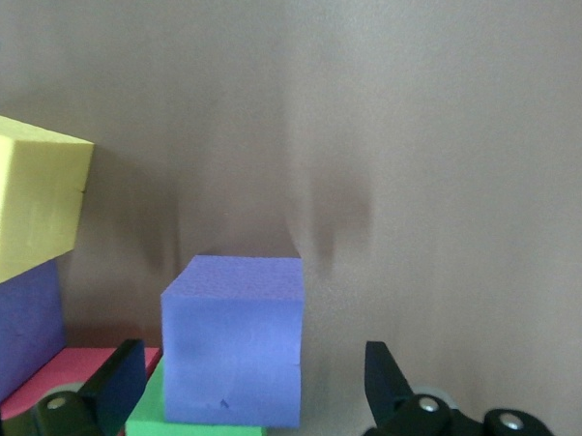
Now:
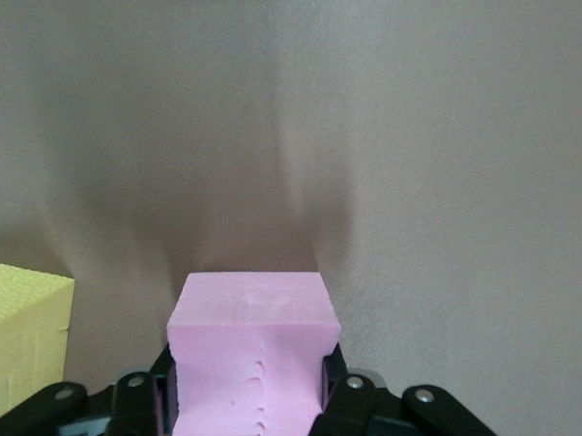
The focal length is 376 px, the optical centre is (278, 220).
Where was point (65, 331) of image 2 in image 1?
[80, 192]
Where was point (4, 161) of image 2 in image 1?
[35, 21]
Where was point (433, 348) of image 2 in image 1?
[425, 235]
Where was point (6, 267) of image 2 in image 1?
[30, 126]
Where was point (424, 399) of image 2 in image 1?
on the gripper
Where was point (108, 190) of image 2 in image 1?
[133, 57]
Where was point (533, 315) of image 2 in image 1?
[520, 209]
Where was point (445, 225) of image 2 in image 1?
[445, 114]
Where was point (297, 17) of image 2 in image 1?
out of view
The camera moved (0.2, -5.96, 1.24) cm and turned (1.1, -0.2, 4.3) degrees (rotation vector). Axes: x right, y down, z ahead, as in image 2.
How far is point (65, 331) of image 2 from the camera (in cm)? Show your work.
Same point in image 1: (80, 192)
Lens distortion: small
With the camera's turn undone = (80, 192) rotated by (-1.1, 0.2, -4.3) degrees = (81, 214)
Shift in y = 214 - 331 = -117 px
Pixels from centre = 214 - 220 = -6 px
Depth = (focal length * move down - pixels from centre * move ahead) / shift = (376 * (-5.96) - (-6) * 1.24) / (-117) = (-2240.96 - (-7.44)) / (-117) = -2233.52 / (-117) = 19.1 cm
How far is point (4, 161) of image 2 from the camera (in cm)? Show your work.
Same point in image 1: (35, 21)
Lens distortion: small
With the camera's turn undone = (35, 21) rotated by (-1.1, 0.2, -4.3) degrees = (25, 49)
Shift in y = 49 - 161 = -112 px
Pixels from centre = 49 - 220 = -171 px
Depth = (focal length * move down - pixels from centre * move ahead) / shift = (376 * (-5.96) - (-171) * 1.24) / (-112) = (-2240.96 - (-212.04)) / (-112) = -2028.92 / (-112) = 18.1 cm
